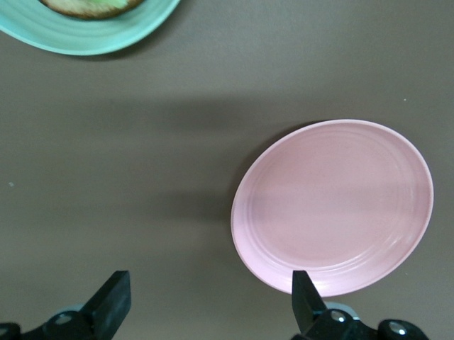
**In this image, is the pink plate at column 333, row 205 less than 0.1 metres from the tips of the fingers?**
no

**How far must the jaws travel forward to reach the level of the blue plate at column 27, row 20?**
About 7.4 centimetres, forward only.

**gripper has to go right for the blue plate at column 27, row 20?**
no

